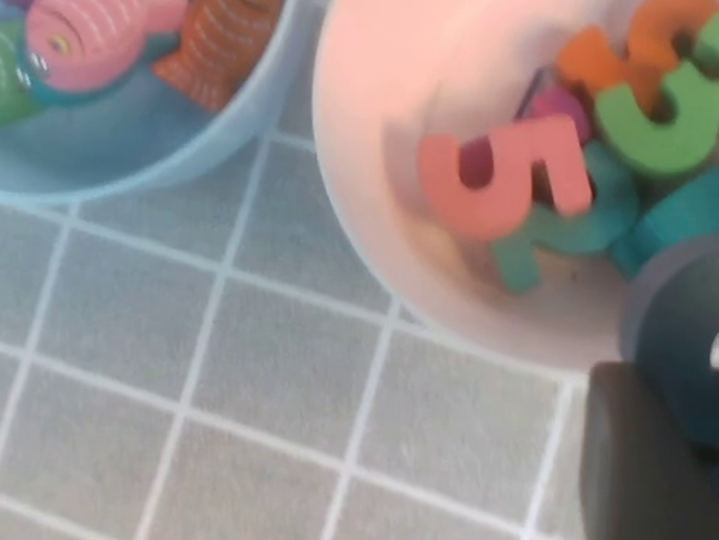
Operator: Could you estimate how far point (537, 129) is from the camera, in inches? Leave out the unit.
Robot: 8
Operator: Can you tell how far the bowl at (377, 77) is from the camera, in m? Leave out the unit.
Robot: 0.22
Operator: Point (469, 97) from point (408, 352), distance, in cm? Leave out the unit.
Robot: 7
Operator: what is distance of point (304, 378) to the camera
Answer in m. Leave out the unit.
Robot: 0.25
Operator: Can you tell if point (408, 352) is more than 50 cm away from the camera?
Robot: No.
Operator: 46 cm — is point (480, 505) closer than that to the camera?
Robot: Yes.
